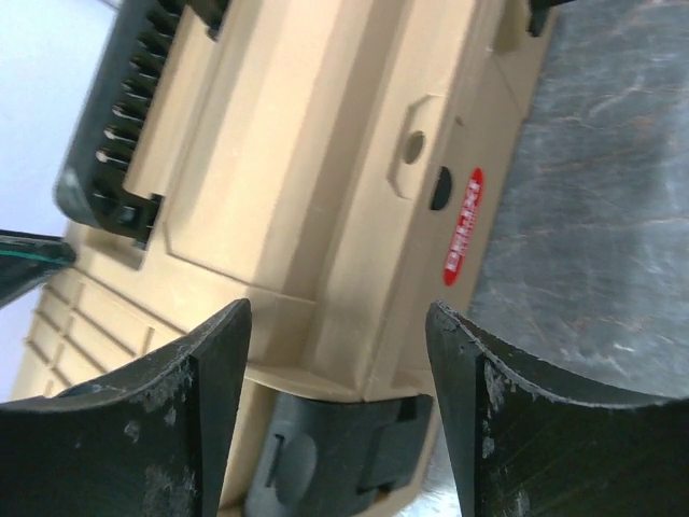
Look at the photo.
The estimated distance from the surface at (48, 225) to the surface at (608, 362) is 71.3 centimeters.
Straight-line distance, the surface at (622, 322) to the surface at (549, 257): 6.2 centimeters.
Taking depth into account, the surface at (437, 92) and the surface at (240, 492) are 17.0 centimeters apart.
Judging by eye, the surface at (608, 362) is 26.6 centimeters from the camera.
The camera is separated from the surface at (437, 92) by 16.5 centimeters.
In terms of distance to the camera, between the surface at (220, 214) and the surface at (549, 257) the larger belongs to the surface at (549, 257).
Measured from the camera, the farther of the surface at (240, 492) and the surface at (48, 225) is the surface at (48, 225).
